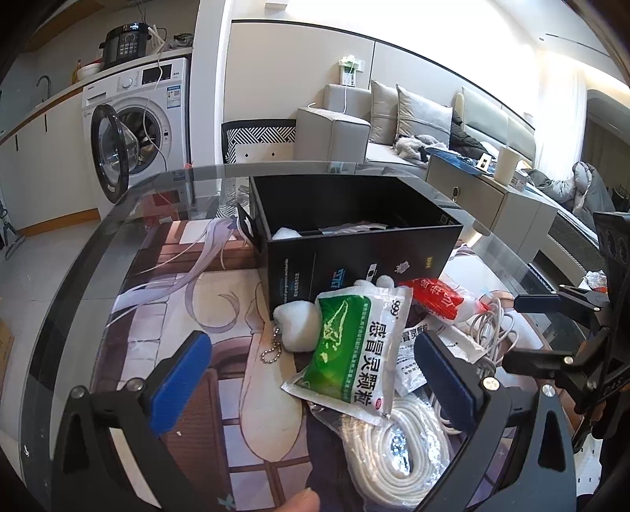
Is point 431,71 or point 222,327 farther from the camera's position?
point 431,71

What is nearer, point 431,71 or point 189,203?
point 189,203

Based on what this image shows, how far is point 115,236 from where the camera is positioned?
0.814 feet

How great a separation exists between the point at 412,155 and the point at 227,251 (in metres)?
1.209

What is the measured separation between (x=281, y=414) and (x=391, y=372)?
0.071m

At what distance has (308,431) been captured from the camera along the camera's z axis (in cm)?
11.9

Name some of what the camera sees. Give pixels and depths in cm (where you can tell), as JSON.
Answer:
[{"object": "sofa", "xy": [353, 123], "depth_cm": 90.8}, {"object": "low cabinet", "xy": [492, 205], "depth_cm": 64.4}, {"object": "green-and-white sachet", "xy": [354, 347], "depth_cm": 13.2}, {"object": "white coiled rope", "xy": [398, 445]}, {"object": "white plush keychain", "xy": [297, 325], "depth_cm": 15.9}, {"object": "black open box", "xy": [354, 232]}]

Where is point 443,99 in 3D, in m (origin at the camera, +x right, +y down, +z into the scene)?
(1.148, -1.433, 1.548)

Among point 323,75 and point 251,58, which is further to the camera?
point 323,75

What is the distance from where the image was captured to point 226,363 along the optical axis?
14.9 cm

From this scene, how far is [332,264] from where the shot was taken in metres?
0.166

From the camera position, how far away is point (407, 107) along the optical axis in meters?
1.221

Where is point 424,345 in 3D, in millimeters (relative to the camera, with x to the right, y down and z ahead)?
(52, 39, 99)

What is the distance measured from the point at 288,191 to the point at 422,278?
0.529ft

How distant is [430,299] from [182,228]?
28.6cm

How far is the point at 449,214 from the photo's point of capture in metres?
0.205

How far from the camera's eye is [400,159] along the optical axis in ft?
3.772

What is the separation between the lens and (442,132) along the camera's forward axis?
4.231 feet
